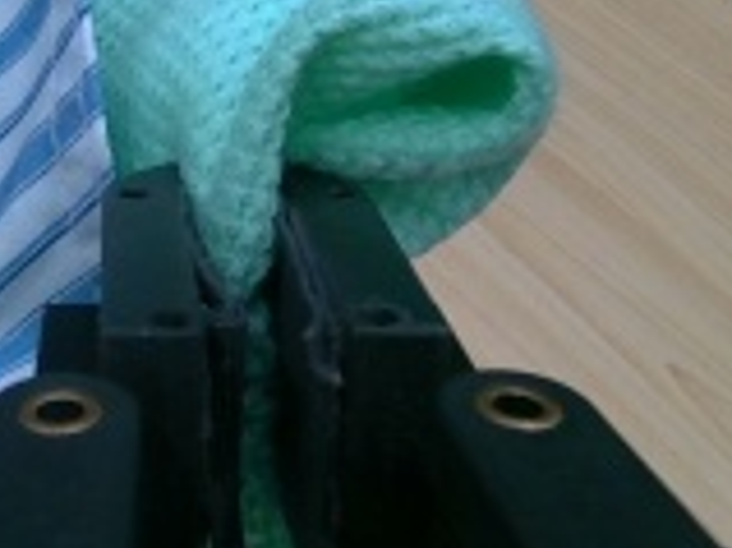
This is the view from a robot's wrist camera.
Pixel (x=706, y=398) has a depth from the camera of 339 mm.
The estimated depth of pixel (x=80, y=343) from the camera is 81 mm.
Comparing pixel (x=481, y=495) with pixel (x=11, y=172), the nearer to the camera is pixel (x=481, y=495).
